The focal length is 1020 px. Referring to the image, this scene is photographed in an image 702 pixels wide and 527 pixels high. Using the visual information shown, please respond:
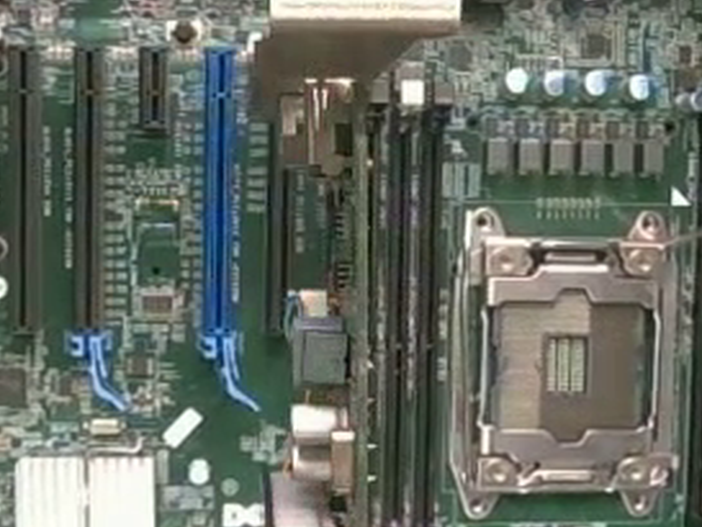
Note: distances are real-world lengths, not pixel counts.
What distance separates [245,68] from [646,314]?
0.509 ft

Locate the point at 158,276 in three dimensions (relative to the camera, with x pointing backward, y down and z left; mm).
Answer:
(-320, 4, 62)

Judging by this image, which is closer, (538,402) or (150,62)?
(150,62)

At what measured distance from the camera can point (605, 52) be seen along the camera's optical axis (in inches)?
13.48

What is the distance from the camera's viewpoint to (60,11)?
1.028 ft

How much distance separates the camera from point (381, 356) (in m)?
0.332

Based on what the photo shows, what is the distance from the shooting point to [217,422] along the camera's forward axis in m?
0.325

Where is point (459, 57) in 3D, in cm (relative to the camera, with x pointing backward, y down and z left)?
(-33.4, -6.7, -3.4)

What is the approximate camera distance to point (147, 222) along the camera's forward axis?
320mm

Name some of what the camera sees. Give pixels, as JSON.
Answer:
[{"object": "gpu", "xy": [309, 525]}]

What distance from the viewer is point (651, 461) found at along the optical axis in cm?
34.6

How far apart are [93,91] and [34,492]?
0.417ft

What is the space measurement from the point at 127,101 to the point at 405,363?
12.3cm

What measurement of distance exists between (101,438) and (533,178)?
164 millimetres

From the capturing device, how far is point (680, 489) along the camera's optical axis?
35.2cm

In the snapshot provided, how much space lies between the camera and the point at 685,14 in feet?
1.137
